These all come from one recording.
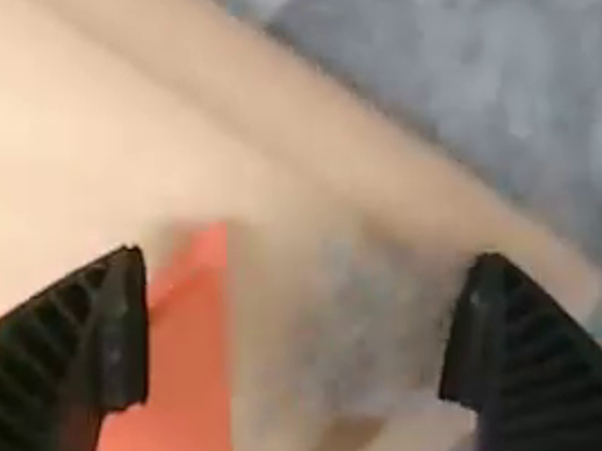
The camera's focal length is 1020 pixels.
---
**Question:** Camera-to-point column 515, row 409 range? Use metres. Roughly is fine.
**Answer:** 0.11

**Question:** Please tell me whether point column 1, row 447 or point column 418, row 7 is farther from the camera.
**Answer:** point column 418, row 7

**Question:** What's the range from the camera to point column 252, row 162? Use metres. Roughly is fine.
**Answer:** 0.14

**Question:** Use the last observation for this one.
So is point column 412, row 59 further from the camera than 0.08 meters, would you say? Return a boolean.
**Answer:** True

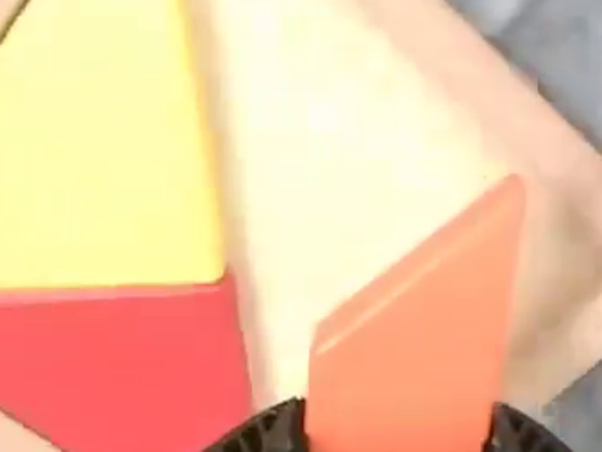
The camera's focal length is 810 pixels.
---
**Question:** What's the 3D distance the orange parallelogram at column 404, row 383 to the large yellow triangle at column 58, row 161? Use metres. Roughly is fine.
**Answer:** 0.07

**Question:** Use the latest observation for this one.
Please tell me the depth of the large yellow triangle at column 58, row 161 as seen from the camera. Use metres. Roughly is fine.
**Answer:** 0.15

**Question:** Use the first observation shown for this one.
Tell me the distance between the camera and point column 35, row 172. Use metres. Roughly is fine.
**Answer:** 0.13

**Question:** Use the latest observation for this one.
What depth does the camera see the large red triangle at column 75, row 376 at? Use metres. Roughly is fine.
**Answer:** 0.17

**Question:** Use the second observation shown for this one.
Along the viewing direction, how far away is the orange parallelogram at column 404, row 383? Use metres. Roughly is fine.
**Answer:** 0.12

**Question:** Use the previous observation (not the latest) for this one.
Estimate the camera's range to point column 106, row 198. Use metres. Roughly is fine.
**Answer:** 0.14

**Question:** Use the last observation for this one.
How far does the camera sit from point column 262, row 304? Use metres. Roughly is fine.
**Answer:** 0.16

